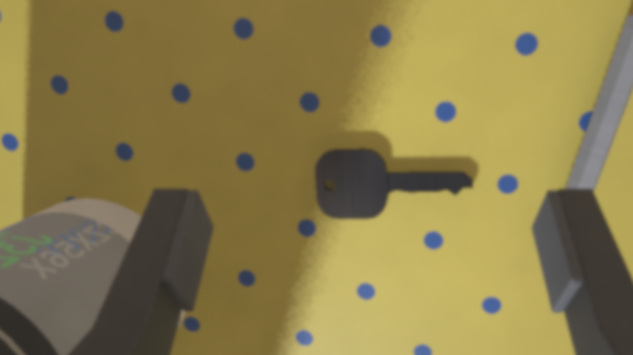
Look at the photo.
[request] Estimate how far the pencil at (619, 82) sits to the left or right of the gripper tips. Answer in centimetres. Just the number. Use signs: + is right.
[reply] 7.1
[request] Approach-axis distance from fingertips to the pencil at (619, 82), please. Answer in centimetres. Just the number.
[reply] 5.2
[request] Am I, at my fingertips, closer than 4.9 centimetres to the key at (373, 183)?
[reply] No
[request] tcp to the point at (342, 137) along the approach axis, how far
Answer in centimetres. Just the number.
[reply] 5.5
